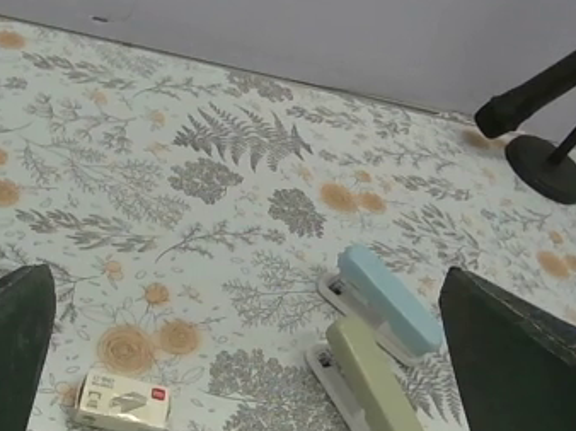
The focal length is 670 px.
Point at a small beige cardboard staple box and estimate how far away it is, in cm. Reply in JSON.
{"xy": [115, 402], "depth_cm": 40.9}
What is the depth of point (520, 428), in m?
0.108
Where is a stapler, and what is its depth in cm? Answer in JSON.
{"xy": [348, 363], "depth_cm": 47.4}
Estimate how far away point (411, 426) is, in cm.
45.6
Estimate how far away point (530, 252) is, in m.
0.729
